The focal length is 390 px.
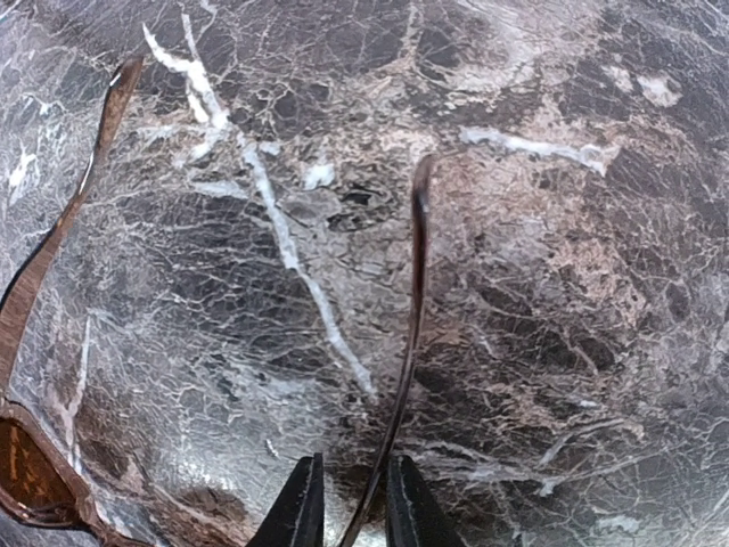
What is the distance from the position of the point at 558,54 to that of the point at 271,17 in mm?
95

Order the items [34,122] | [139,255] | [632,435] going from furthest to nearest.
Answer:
[34,122] → [139,255] → [632,435]

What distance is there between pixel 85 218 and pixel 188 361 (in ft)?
0.24

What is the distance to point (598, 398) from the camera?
8.6cm

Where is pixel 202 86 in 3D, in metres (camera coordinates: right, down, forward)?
(-0.052, -0.064, 0.117)

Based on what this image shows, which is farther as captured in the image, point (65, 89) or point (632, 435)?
point (65, 89)

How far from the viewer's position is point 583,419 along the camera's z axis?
0.284 ft

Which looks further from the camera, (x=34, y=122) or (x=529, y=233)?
(x=34, y=122)

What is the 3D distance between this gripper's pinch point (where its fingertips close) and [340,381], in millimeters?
25

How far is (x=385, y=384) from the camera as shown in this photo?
98mm

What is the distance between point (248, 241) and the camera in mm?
109

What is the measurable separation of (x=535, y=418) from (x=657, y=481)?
0.05m

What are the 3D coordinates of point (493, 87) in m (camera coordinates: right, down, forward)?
(0.039, -0.053, 0.097)

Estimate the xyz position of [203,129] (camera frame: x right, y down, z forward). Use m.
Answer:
(-0.049, -0.047, 0.115)

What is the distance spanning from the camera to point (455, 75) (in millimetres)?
99

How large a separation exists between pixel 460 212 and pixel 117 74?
14.5 centimetres

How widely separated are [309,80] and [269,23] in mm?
32

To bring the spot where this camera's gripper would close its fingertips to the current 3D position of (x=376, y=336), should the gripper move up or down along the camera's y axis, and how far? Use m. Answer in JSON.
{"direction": "up", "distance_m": 0.036}

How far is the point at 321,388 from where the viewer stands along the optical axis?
0.334 ft

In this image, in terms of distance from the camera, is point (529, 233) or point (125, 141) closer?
point (529, 233)

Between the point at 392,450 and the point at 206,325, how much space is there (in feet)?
0.21

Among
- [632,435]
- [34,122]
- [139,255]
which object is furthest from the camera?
[34,122]

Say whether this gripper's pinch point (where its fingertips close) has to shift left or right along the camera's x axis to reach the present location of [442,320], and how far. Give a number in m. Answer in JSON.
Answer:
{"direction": "right", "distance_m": 0.022}

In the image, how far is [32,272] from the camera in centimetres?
13.2

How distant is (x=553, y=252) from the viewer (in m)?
0.09

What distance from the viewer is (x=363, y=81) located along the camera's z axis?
10.5cm

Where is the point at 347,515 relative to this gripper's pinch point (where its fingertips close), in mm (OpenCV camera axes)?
(-2, 17, 4)
